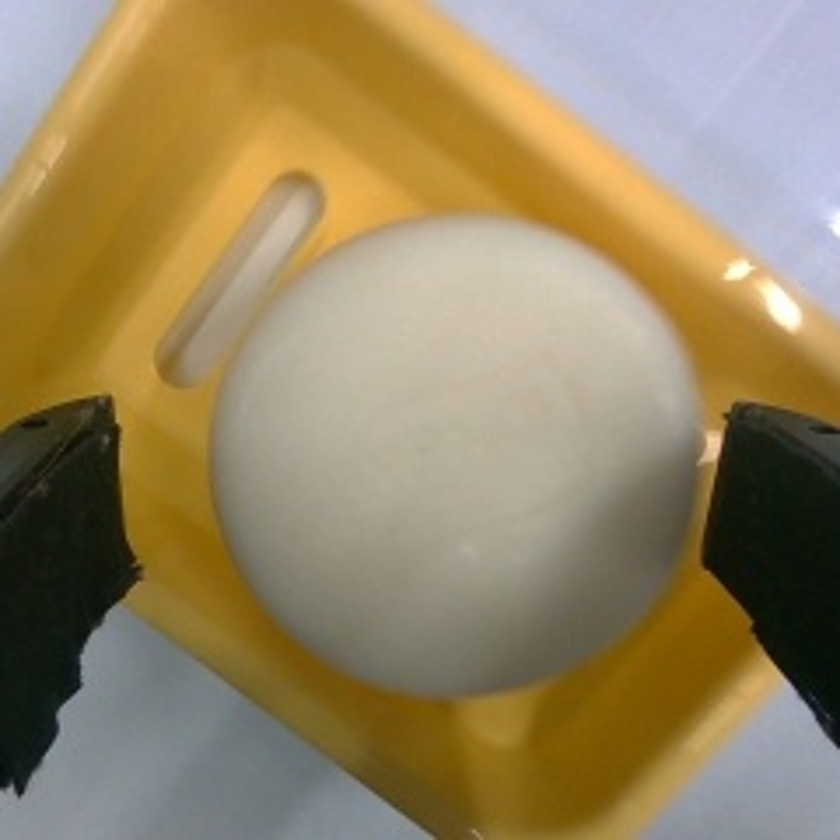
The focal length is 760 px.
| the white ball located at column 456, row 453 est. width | 66mm |
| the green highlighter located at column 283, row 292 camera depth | Green highlighter not visible |
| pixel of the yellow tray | column 19, row 281 |
